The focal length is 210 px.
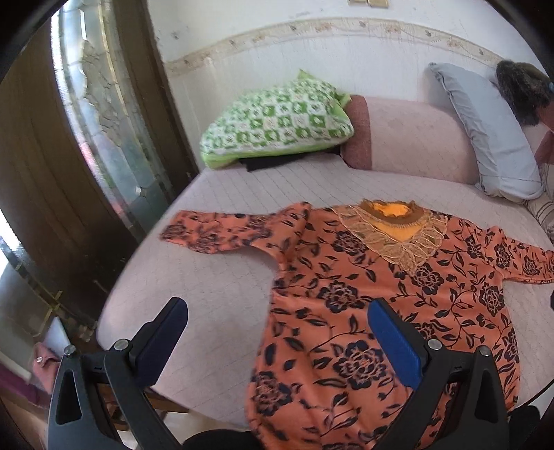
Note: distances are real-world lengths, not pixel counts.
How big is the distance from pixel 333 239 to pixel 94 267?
91.7 centimetres

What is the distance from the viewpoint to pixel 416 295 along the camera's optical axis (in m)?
0.309

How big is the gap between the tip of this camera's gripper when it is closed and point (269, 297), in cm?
24.9

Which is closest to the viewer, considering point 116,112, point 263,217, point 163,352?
point 163,352

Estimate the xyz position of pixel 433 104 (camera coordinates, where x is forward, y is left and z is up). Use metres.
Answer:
(0.621, -0.714, 0.609)

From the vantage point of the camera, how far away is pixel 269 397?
236mm

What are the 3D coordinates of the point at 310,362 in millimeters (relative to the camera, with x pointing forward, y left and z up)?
(255, -46, -171)

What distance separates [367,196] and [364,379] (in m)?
0.457

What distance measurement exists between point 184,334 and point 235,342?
103 mm

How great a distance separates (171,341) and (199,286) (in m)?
0.337

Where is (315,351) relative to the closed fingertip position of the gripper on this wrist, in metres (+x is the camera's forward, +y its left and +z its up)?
(0.137, -0.055, -0.126)

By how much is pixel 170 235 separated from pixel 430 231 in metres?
0.661

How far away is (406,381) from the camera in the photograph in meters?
0.061

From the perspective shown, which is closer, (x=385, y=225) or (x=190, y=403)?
(x=190, y=403)

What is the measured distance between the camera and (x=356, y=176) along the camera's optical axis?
24.93 inches

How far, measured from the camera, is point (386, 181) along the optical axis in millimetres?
590

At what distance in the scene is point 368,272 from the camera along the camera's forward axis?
1.201 ft

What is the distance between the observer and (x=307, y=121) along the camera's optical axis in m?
0.530

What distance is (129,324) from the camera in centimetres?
36.0

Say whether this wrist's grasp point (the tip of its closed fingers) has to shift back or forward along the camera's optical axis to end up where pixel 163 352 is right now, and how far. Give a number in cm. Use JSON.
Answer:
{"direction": "back", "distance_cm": 5.1}

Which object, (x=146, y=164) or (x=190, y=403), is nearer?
(x=190, y=403)

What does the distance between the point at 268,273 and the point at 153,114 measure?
1.036m

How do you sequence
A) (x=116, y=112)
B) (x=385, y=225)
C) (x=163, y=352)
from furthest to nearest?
1. (x=116, y=112)
2. (x=385, y=225)
3. (x=163, y=352)

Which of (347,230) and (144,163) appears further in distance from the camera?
(144,163)

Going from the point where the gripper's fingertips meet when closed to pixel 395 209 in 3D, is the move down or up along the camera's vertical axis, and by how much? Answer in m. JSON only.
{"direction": "up", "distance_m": 0.105}

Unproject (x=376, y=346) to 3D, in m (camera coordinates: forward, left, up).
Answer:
(0.249, -0.141, -0.153)

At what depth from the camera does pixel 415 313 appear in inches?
11.18
